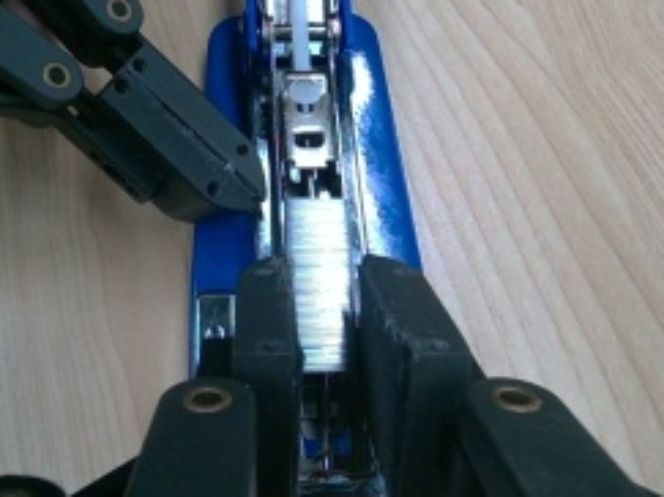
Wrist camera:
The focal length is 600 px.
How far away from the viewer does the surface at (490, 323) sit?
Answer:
Roughly 0.154 metres from the viewpoint.
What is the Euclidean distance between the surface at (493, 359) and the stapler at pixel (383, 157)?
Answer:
Roughly 0.058 metres in a straight line.
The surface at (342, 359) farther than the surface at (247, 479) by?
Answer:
That's about 0.039 metres.
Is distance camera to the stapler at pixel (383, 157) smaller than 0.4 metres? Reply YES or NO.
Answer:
YES
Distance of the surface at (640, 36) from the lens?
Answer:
I'd estimate 0.194 metres.
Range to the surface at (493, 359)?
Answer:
The camera is 0.151 metres from the surface at (493, 359).
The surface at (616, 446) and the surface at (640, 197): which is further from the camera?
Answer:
The surface at (640, 197) lies farther out.
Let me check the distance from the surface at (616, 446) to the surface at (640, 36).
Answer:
Approximately 0.125 metres.
